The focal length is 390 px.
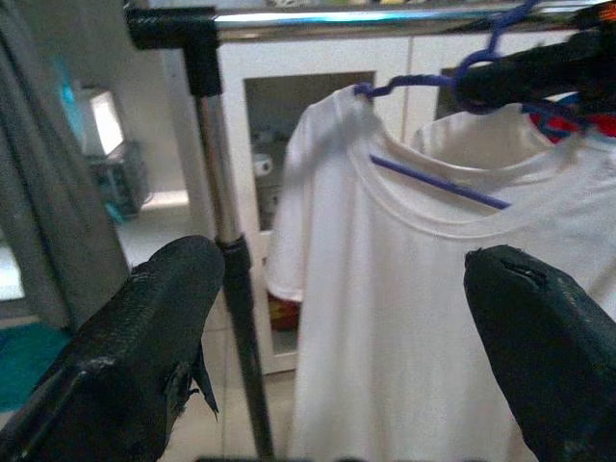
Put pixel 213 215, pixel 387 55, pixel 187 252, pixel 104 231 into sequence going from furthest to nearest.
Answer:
pixel 104 231 > pixel 387 55 > pixel 213 215 > pixel 187 252

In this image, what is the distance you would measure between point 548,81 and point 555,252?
0.430ft

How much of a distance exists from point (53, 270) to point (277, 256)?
828 millimetres

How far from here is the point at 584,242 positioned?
0.940 feet

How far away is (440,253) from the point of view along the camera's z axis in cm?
35.0

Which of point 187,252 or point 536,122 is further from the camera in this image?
point 536,122

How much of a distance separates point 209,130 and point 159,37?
6.6cm

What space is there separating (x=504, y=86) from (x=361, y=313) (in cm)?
27.6

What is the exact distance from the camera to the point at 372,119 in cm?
35.8

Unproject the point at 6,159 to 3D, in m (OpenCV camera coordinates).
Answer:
(-0.672, -0.161, 0.858)

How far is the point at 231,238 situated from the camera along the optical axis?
32.6 cm

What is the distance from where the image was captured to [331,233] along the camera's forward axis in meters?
0.42

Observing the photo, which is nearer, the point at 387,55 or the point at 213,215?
the point at 213,215

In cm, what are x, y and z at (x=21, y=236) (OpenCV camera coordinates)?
(-69.4, 1.0, 93.3)

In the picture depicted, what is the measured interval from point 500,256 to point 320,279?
37.4 centimetres

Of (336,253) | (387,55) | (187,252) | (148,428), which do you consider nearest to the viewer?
(148,428)

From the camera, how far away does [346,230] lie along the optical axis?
40.7cm

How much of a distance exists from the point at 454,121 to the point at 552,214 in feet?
0.47

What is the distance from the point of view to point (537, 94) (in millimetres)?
245

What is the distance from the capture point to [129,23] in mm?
232

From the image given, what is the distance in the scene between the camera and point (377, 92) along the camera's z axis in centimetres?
38.0

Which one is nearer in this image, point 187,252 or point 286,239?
point 187,252

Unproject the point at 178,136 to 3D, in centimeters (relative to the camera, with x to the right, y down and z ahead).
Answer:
(-35.9, -25.9, 105.8)
